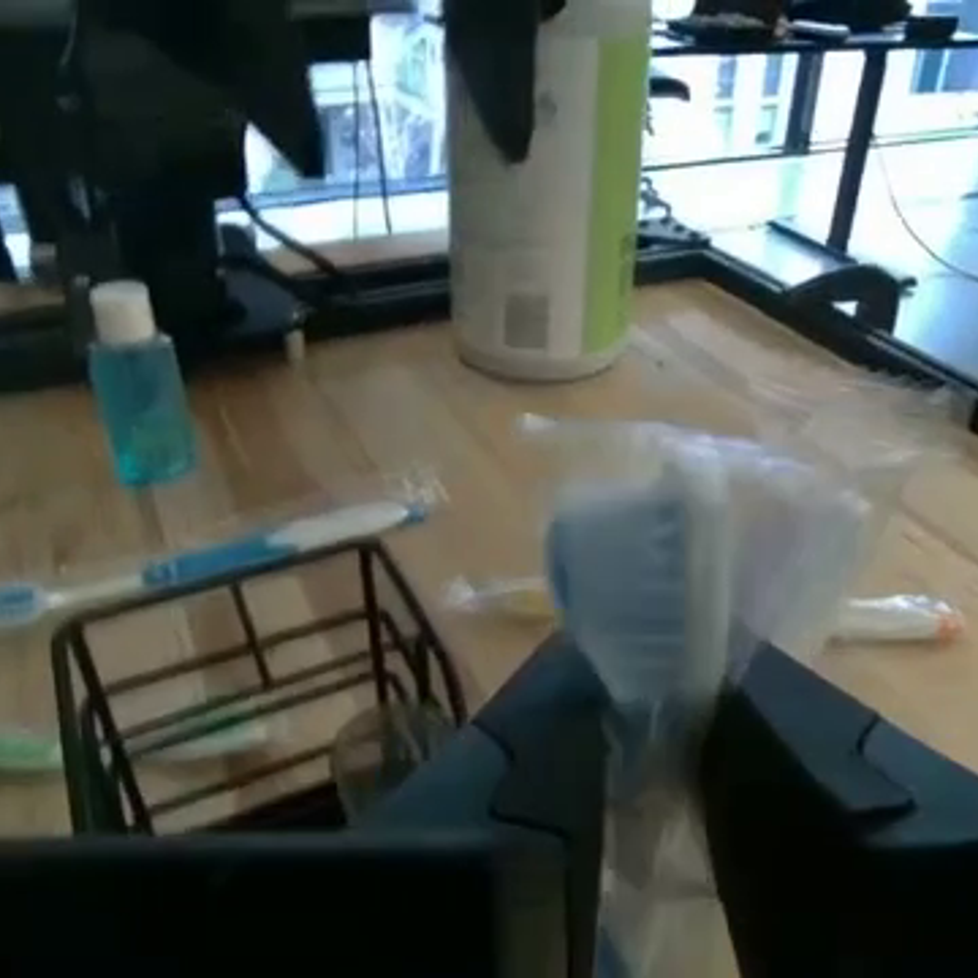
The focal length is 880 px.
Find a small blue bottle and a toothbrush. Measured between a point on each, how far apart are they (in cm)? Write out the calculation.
Small blue bottle: pixel (134, 365), depth ≈ 38.2 cm
Toothbrush: pixel (6, 607), depth ≈ 33.2 cm
Gap across the image ≈ 10.2 cm
Depth gap = 38.2 - 33.2 = 5.0 cm
Total distance = √(gap across the image² + depth gap²) = √(10.2² + 5.0²) = 11.4 cm
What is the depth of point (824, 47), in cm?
242.8
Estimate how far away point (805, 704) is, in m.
0.08
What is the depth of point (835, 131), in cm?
382.5
